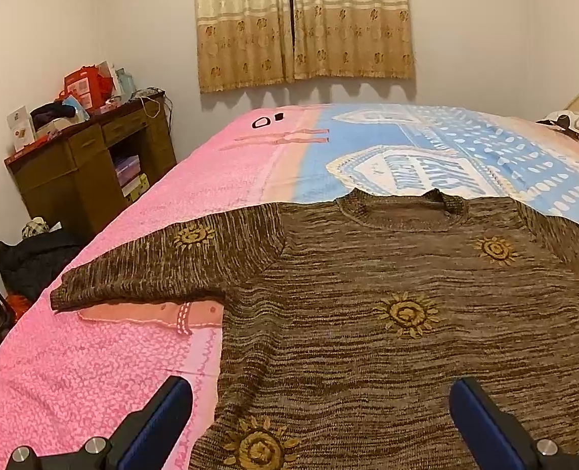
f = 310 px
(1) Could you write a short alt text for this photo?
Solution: A brown knit sweater with yellowish sun designs lies spread out on a bed with a pink and blue cover, with a gripper's fingers in the foreground.
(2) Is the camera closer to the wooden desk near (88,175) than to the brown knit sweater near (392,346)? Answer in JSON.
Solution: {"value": false}
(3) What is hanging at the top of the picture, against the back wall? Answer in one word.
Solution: Curtains
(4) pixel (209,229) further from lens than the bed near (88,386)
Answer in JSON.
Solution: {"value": true}
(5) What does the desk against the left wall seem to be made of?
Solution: It seems to be made of brown wood.
